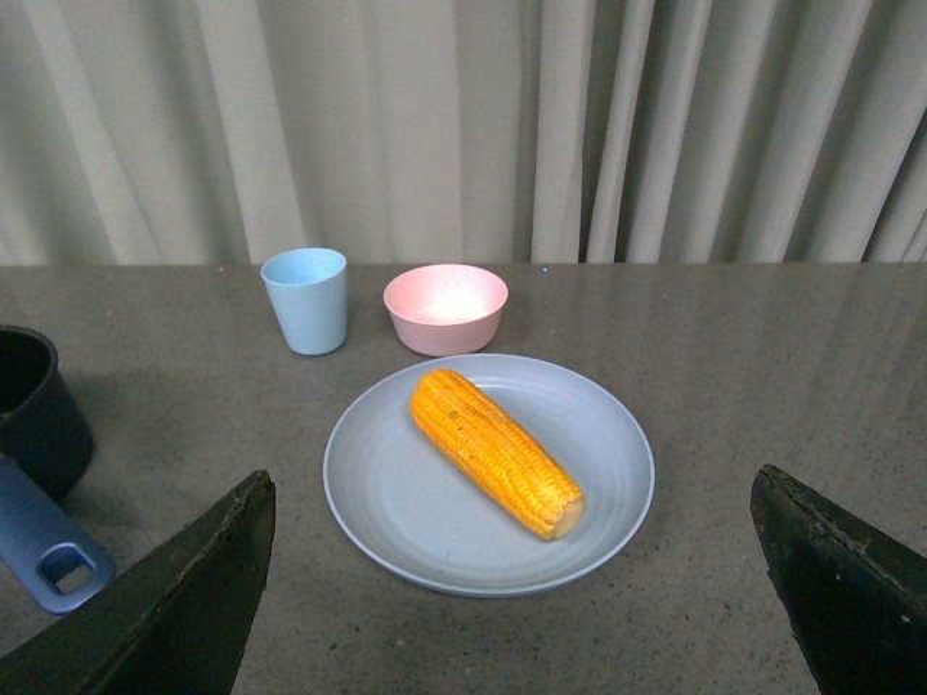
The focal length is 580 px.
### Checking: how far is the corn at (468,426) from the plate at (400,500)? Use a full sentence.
The distance from the corn at (468,426) to the plate at (400,500) is 2.7 in.

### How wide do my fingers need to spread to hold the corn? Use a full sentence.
Measured across, the corn comes to 1.9 in.

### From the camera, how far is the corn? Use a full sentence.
In camera coordinates, the corn has a depth of 15.3 in.

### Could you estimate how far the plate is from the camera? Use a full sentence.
The plate lies at roughly 15.4 in from the camera.

